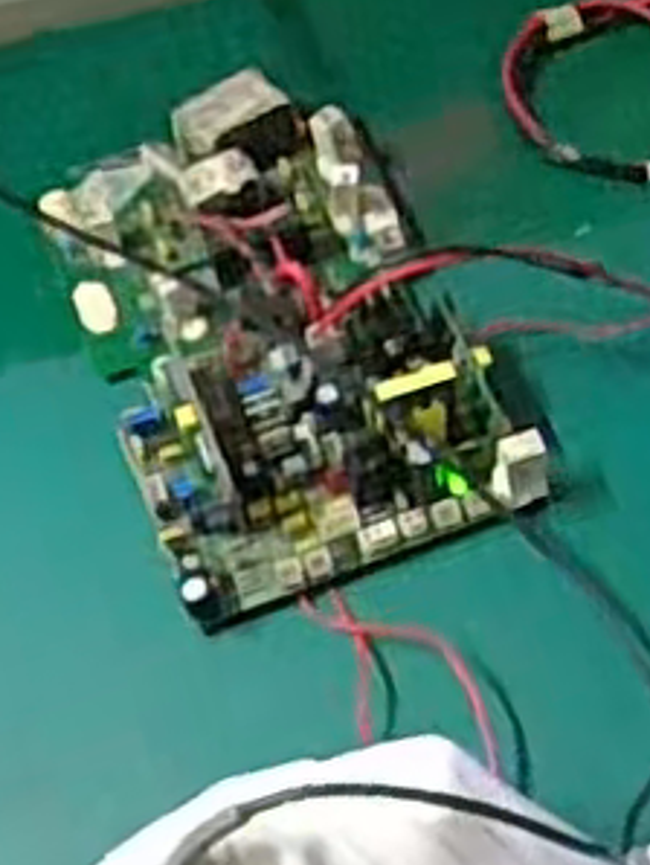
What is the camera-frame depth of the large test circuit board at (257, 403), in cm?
55.5
